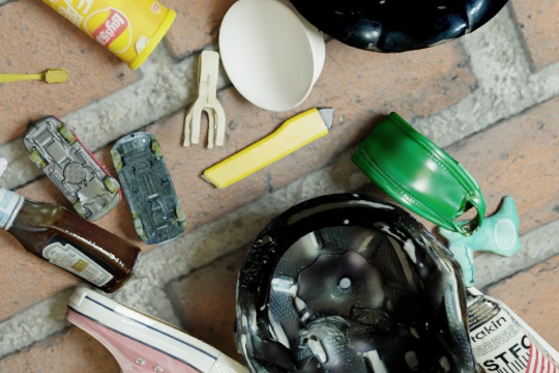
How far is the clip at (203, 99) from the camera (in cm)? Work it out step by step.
Endpoints: (215, 50), (207, 148)
True size ~ 10.0 cm
Apparent size = sqrt((215 - 207)**2 + (148 - 50)**2) = 98 px
Focal length ~ 950 px
Depth = focal length * true size / apparent size = 950 * 10.0 / 98 = 96.9 cm
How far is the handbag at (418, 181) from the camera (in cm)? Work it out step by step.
Endpoints: (367, 134), (481, 225)
True size ~ 14.7 cm
Apparent size = sqrt((481 - 367)**2 + (225 - 134)**2) = 146 px
Depth = focal length * true size / apparent size = 950 * 14.7 / 146 = 95.7 cm
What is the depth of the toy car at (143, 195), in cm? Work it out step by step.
Endpoints: (129, 133), (165, 242)
True size ~ 12.0 cm
Apparent size = sqrt((165 - 129)**2 + (242 - 133)**2) = 115 px
Depth = focal length * true size / apparent size = 950 * 12.0 / 115 = 99.1 cm
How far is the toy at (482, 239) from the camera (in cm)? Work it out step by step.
Endpoints: (439, 233), (513, 197)
True size ~ 9.0 cm
Apparent size = sqrt((513 - 439)**2 + (233 - 197)**2) = 82 px
Depth = focal length * true size / apparent size = 950 * 9.0 / 82 = 104.3 cm
